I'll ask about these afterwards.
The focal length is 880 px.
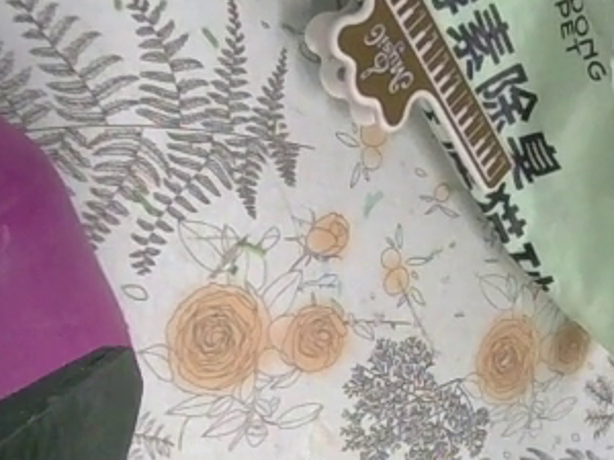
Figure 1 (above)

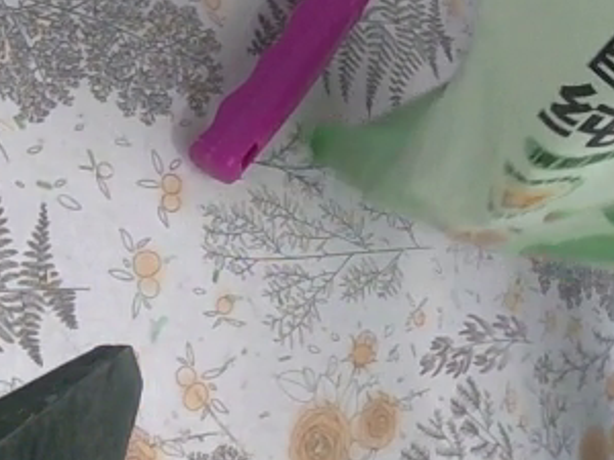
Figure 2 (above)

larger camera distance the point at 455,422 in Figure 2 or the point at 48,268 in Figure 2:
the point at 455,422 in Figure 2
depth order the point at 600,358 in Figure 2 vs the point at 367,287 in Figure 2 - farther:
the point at 600,358 in Figure 2
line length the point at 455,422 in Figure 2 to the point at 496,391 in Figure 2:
1.7in
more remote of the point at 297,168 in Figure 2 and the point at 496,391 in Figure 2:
the point at 496,391 in Figure 2
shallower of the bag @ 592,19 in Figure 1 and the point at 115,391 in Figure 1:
the point at 115,391 in Figure 1
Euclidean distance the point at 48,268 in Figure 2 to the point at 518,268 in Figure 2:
12.3in
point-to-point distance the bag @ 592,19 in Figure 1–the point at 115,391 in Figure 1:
10.7in
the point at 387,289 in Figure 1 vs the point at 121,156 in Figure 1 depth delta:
2.4in
